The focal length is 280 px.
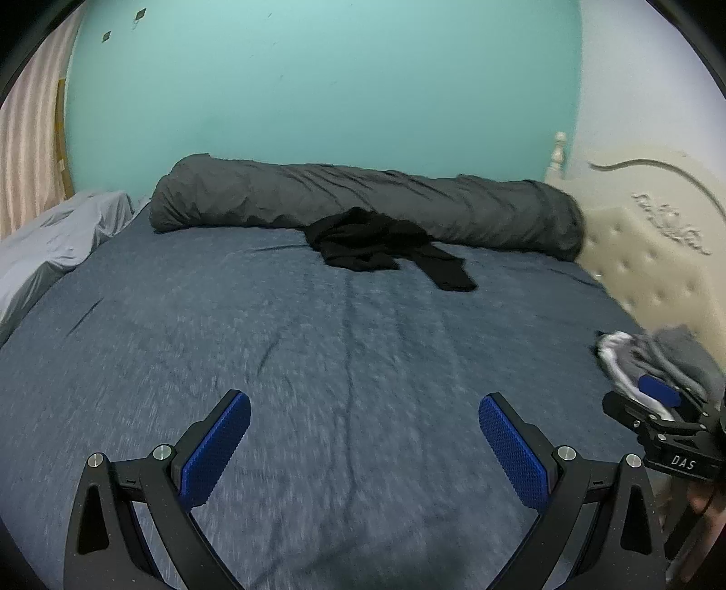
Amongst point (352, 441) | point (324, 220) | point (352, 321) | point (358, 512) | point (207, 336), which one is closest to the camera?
point (358, 512)

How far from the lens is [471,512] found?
280mm

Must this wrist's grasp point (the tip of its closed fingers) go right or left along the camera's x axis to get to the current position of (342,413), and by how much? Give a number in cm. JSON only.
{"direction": "left", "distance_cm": 3.2}

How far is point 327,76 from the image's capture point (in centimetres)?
81.4

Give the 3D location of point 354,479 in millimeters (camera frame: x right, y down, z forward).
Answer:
(-13, 221, 314)

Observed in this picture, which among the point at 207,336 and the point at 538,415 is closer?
the point at 538,415

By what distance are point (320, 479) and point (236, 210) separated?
32.51 inches

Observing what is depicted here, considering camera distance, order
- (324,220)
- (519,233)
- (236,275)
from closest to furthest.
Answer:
1. (236,275)
2. (324,220)
3. (519,233)

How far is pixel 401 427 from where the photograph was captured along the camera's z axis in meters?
0.38

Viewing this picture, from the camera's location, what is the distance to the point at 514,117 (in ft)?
2.95

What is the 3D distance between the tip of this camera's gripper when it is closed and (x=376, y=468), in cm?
26.8

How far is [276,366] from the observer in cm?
44.5

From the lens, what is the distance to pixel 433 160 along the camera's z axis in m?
1.04

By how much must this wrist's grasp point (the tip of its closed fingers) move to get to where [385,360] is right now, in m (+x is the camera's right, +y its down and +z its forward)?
(0.038, 0.056, 0.360)

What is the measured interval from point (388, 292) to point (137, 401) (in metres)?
0.58

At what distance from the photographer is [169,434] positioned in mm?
301

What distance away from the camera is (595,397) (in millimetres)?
424

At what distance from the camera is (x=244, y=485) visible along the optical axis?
0.28 metres

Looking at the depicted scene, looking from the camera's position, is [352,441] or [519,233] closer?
[352,441]

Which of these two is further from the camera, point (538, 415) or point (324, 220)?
point (324, 220)

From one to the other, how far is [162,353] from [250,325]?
189mm

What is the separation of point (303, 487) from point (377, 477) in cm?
9.8

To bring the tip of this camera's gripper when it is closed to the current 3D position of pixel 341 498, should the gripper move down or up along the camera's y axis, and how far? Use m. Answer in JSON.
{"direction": "down", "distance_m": 0.202}

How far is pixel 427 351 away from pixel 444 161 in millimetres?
910

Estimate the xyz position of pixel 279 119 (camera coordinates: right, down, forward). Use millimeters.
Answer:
(-346, -772, 904)

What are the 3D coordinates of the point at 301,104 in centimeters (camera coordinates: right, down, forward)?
(-25.1, -81.9, 87.8)

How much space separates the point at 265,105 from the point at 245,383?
42.26 inches
